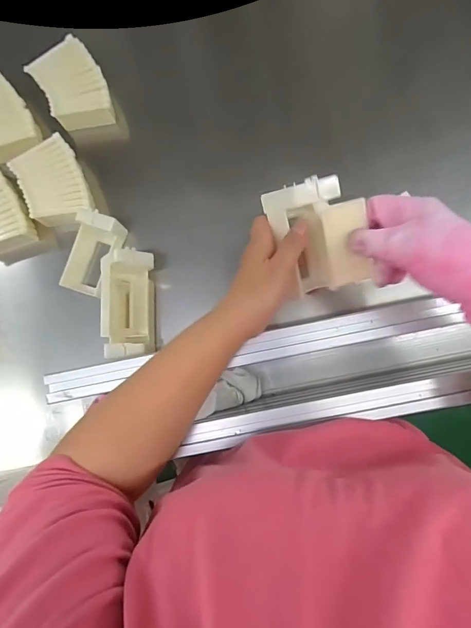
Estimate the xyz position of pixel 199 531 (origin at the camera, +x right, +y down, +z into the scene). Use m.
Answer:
(-0.020, 0.119, 0.212)

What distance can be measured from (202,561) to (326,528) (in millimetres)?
70

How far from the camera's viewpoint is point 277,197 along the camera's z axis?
33.5 centimetres

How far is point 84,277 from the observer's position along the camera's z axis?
0.526m

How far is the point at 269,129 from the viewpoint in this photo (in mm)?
556

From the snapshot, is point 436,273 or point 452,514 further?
point 436,273

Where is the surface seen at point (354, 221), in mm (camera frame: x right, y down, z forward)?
(98, -77, 320)

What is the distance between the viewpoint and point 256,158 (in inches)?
22.04

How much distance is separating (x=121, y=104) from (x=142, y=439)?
0.492 m

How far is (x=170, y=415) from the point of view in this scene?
0.311 m

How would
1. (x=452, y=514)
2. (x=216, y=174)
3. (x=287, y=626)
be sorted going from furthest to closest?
1. (x=216, y=174)
2. (x=452, y=514)
3. (x=287, y=626)

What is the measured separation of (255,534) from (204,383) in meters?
0.138

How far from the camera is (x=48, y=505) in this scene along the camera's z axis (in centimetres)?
25.4

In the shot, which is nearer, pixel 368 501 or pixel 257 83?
pixel 368 501

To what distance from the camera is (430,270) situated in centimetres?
28.1

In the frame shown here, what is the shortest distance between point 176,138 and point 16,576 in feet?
1.640

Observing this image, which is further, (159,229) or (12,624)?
(159,229)

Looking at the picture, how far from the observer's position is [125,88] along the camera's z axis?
0.525 meters

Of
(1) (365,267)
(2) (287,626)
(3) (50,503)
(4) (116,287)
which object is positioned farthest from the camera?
(4) (116,287)

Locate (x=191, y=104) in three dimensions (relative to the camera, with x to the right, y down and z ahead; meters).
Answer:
(-0.060, -0.283, 0.521)

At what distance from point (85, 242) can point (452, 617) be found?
50.7 centimetres

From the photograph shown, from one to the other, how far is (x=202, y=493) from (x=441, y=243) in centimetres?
23.7

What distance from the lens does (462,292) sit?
27.9 centimetres
